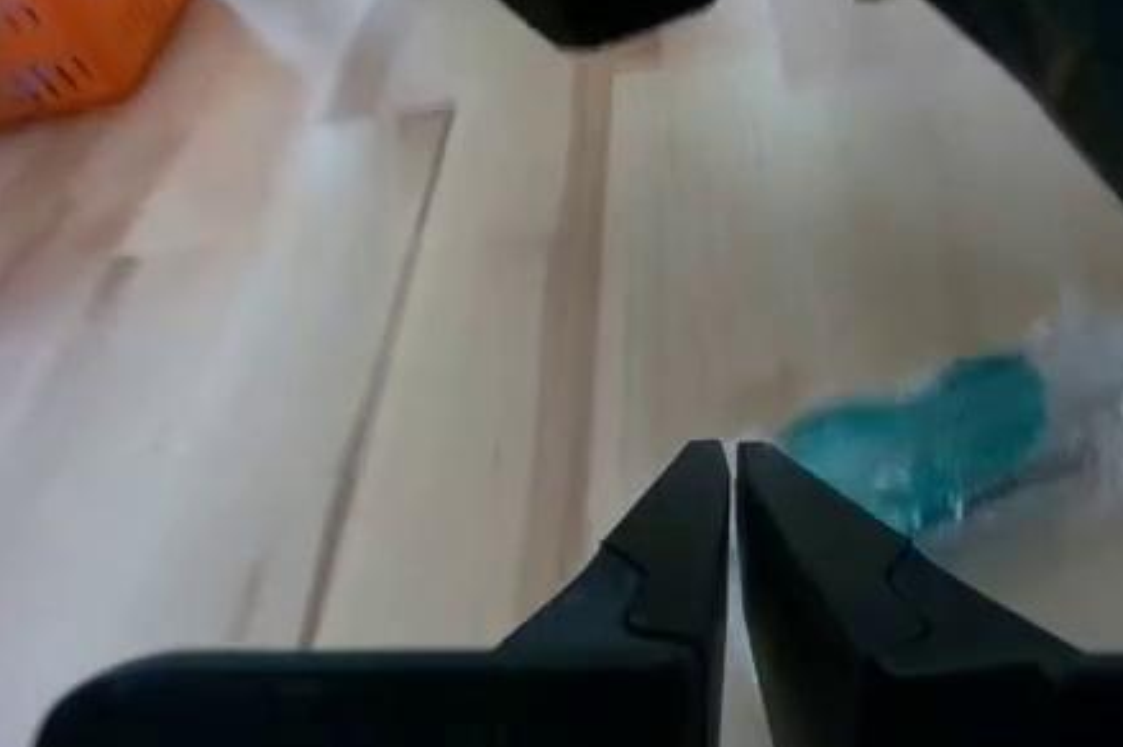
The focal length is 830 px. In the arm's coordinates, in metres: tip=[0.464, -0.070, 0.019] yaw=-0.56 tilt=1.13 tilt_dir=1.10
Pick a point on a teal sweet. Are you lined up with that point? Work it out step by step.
Teal sweet: at (919, 454)
Where the gripper would land if it went straight down: (750, 555)
Error right in the image ≈ 0.027 m
Error up in the image ≈ 0.010 m
Image right, in the arm's axes = (cos(yaw), sin(yaw)) = (cos(-0.56), sin(-0.56)) = (0.847, -0.531)
Image up, in the arm's axes = (-sin(yaw), cos(yaw)) = (0.531, 0.847)
Move = error right · image right + error up · image up = 0.027 · (0.847, -0.531) + 0.010 · (0.531, 0.847) = (0.028, -0.006) m
Goal = tip + move = (0.464, -0.070) + (0.028, -0.006) = (0.492, -0.076) m
Length of the move = √(0.028² + (-0.006)²) = 0.029 m
Lined up (within 0.02 m)? 0.029 ≥ 0.02, so no
